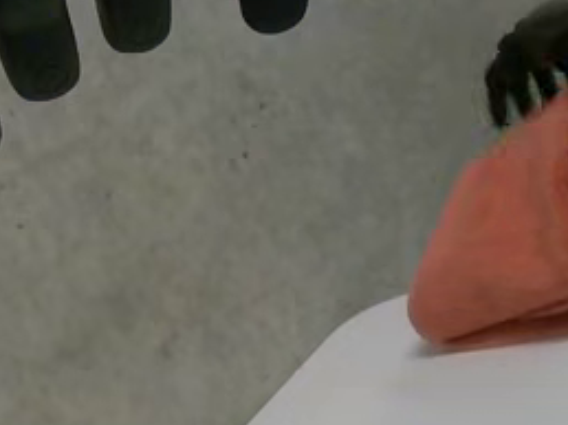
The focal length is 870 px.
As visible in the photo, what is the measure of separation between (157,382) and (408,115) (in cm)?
58.4

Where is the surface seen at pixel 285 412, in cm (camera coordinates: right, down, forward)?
(0.1, 18.1, 76.7)

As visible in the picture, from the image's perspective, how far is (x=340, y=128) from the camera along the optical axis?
1063 mm

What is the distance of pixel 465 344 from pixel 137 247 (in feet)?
1.01

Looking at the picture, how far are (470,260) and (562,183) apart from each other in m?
0.09

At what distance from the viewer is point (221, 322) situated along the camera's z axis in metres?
0.83

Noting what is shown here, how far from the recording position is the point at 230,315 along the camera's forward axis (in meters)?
0.84

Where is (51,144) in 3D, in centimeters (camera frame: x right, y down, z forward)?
(-19.9, -5.7, 76.2)

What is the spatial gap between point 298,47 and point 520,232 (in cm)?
52.8

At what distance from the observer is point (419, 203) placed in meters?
1.13

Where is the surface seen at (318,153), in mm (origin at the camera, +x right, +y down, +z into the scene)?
(40, -66, 1020)

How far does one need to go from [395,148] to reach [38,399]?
62.1 centimetres

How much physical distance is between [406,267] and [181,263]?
1.157ft

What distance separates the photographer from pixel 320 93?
1061 millimetres

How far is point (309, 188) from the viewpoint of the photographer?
0.99 metres

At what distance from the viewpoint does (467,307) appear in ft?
2.11

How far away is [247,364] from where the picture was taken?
2.723 feet

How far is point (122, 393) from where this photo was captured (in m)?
0.72
